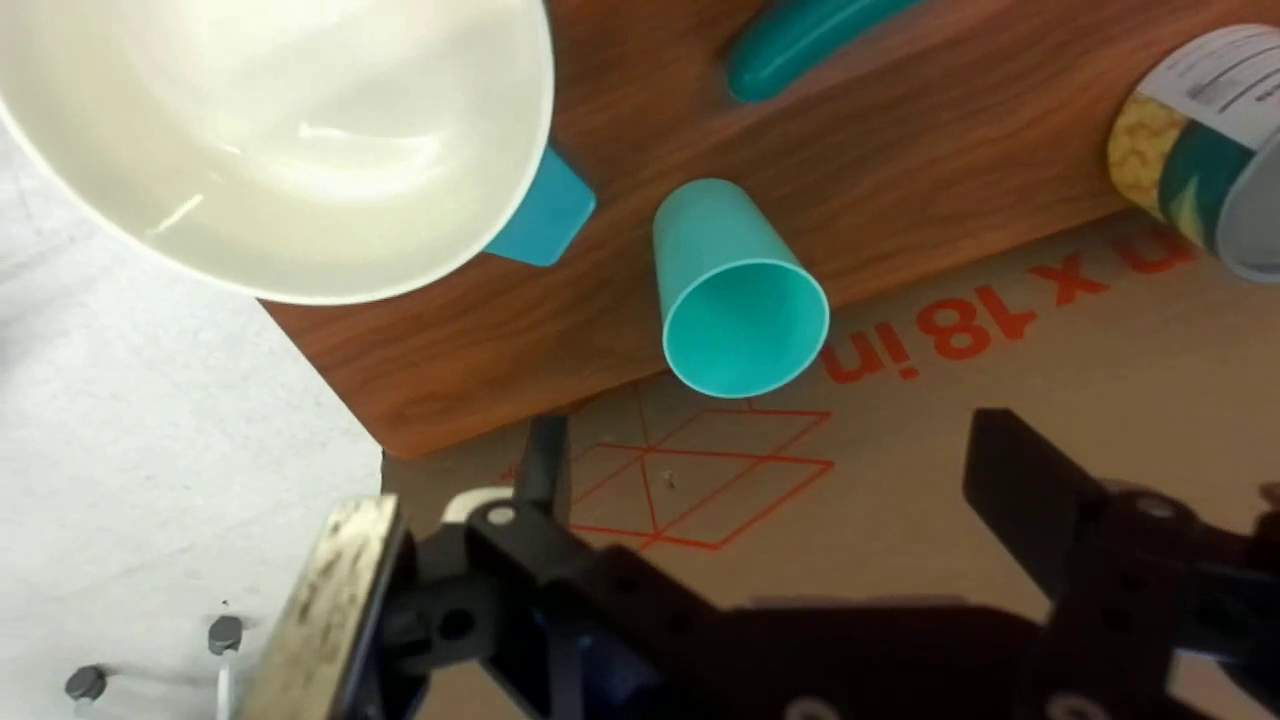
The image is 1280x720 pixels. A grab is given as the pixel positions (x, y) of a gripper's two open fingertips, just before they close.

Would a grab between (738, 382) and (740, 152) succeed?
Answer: Yes

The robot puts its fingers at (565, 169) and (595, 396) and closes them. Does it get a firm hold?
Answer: No

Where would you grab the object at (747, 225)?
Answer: [[624, 318], [837, 243]]

